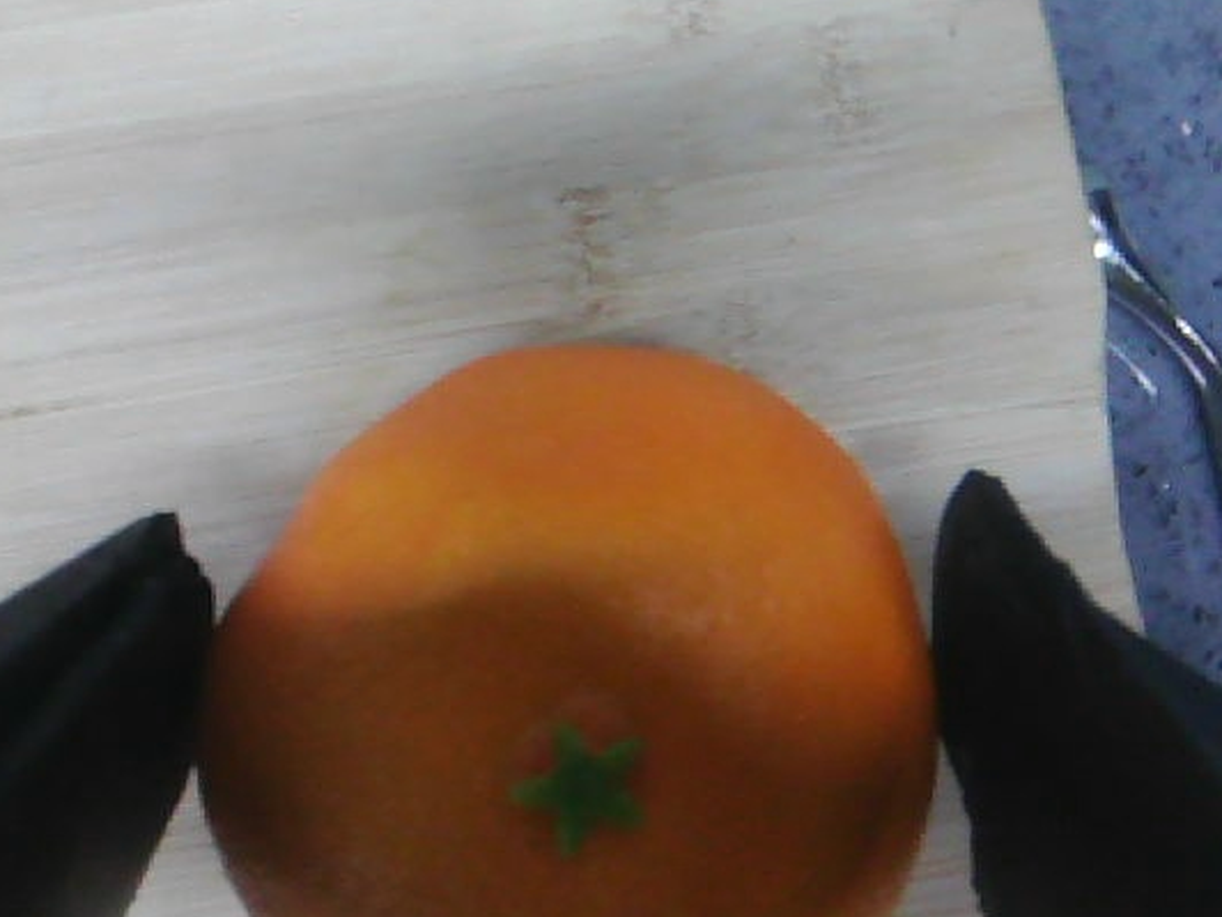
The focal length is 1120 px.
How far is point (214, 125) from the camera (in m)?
0.159
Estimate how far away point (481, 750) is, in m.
0.093
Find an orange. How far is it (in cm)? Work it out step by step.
Position in the image: (568, 674)
Edge pixels: (214, 653), (924, 653)
Size in the image = 924 - 214 = 710 px
Actual size: about 6.5 cm
Depth = focal length * actual size / size in the image = 1120 * 6.5 / 710 = 10.3 cm
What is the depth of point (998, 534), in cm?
9.9
